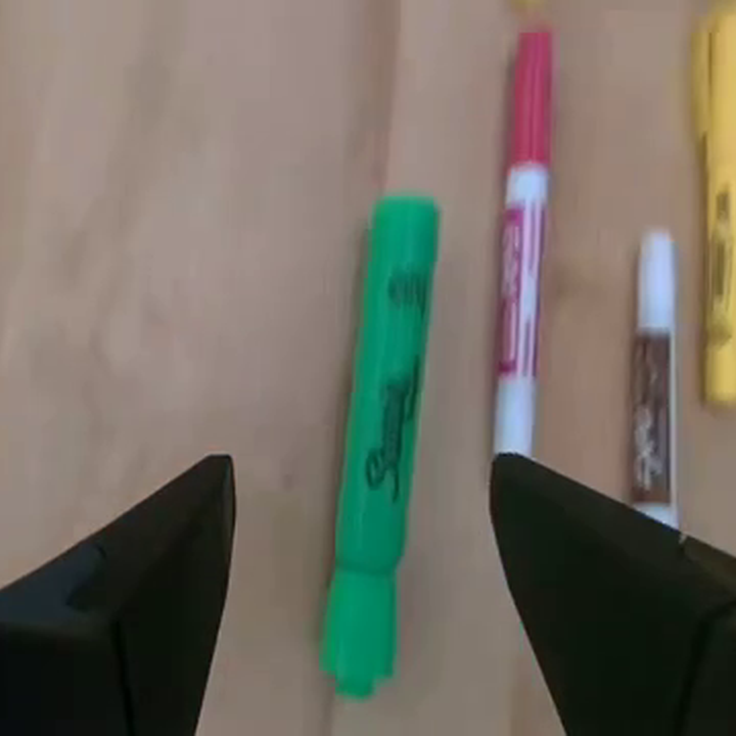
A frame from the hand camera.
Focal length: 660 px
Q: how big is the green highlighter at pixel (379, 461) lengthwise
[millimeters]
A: around 121 mm
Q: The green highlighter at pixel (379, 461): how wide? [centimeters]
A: around 1.7 cm
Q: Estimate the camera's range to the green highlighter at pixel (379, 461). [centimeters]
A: around 15.6 cm
